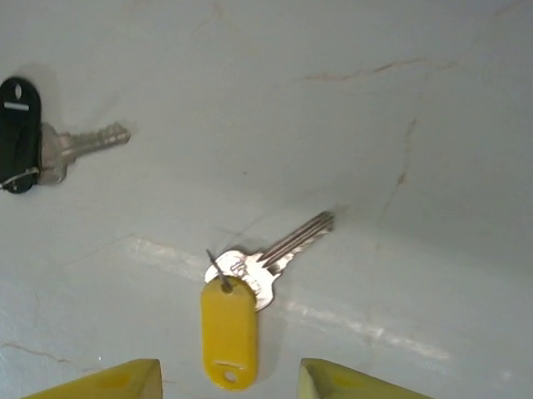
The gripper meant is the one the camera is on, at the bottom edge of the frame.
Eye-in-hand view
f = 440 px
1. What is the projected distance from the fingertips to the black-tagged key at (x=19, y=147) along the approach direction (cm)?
11 cm more.
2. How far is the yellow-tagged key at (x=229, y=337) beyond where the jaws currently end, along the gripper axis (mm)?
Approximately 61 mm.
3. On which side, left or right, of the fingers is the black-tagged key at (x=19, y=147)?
I'd say left.
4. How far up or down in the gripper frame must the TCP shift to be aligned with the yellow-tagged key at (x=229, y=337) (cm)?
Move the gripper 4 cm down.
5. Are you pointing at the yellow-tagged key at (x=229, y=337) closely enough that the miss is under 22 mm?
No
